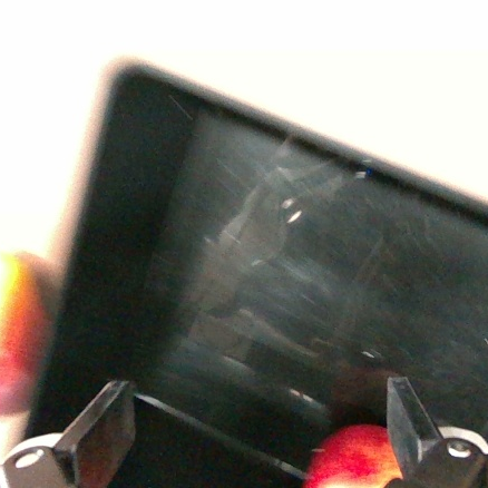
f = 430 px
- After a 10 centimeters push forward along its pointing axis, is the end effector still shy of the apple located at [359, 458]? Return a boolean.
- false
- left/right + up/down from the gripper axis to the apple located at [359, 458]
Answer in centimeters.
- right: 4.9 centimeters / down: 7.4 centimeters
